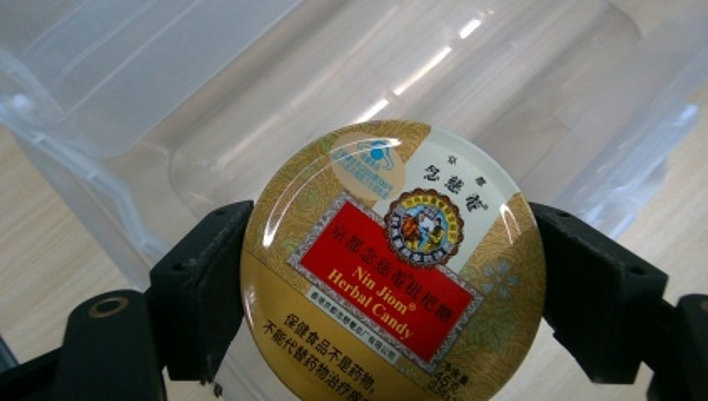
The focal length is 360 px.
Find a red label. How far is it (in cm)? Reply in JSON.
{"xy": [409, 296], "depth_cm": 7.9}
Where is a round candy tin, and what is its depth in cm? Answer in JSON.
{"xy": [394, 268], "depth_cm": 7.9}
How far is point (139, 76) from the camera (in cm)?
25.0
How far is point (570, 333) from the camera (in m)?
0.079
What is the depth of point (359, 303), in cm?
7.9
